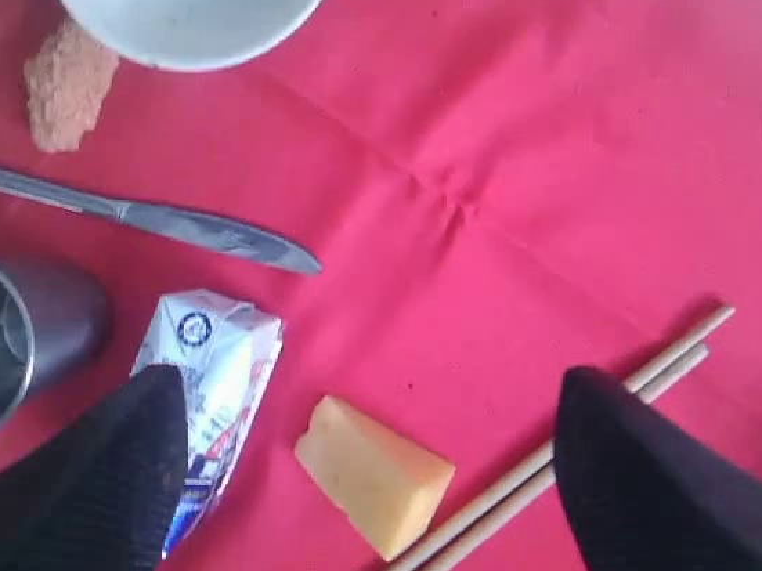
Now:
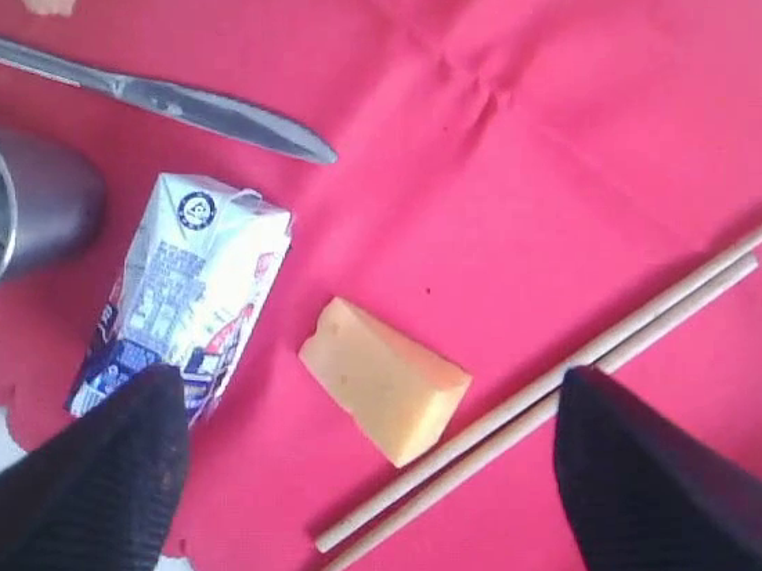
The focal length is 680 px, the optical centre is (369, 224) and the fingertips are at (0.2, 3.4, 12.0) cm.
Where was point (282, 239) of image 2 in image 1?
[274, 344]
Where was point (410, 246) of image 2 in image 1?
[392, 345]
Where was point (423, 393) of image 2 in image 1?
[410, 486]
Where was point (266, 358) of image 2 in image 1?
[263, 456]
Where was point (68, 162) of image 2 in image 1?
[76, 283]
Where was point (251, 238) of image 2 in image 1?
[244, 350]
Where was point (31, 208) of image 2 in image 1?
[45, 328]
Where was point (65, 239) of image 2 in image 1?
[77, 356]
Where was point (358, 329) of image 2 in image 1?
[348, 426]
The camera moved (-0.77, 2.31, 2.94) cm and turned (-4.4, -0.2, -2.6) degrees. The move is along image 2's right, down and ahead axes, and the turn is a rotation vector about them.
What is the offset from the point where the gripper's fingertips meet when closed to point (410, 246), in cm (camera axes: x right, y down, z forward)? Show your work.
In image 1: (392, 345)
Lens distortion: small
Corrected for the turn = (392, 345) rotated by (4.4, 0.2, 2.6) degrees = (390, 293)
Parallax in y = 293 - 246 = 47 px
Pixels from centre = 293 - 224 = 69 px
Depth = (focal length × move down - pixels from centre × move ahead) / parallax = (680 × 2.31 - 69 × 2.94) / 47 = (1570.8 - 202.86) / 47 = 1367.94 / 47 = 29.1 cm
Right of the camera = (x - centre x) × depth / focal length = (410 - 369) × 29.1 / 680 = 1.8 cm
Down from the camera = (y - centre y) × depth / focal length = (246 - 224) × 29.1 / 680 = 0.9 cm
Offset = (right, down, depth) - fingertips = (1.8, 0.9, 29.1) - (0.2, 3.4, 12.0) = (1.6, -2.5, 17.1) cm
Would the fingertips close on that exact spot? no
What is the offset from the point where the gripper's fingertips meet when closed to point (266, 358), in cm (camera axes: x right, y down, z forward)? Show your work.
In image 1: (263, 456)
Lens distortion: small
Corrected for the turn = (263, 456) rotated by (4.4, 0.2, 2.6) degrees = (259, 394)
Parallax in y = 394 - 358 = 36 px
Pixels from centre = 394 - 224 = 170 px
Depth = (focal length × move down - pixels from centre × move ahead) / parallax = (680 × 2.31 - 170 × 2.94) / 36 = (1570.8 - 499.8) / 36 = 1071 / 36 = 29.8 cm
Right of the camera = (x - centre x) × depth / focal length = (266 - 369) × 29.8 / 680 = -4.5 cm
Down from the camera = (y - centre y) × depth / focal length = (358 - 224) × 29.8 / 680 = 5.9 cm
Offset = (right, down, depth) - fingertips = (-4.5, 5.9, 29.8) - (0.2, 3.4, 12.0) = (-4.7, 2.5, 17.8) cm
Would the fingertips close on that exact spot? no
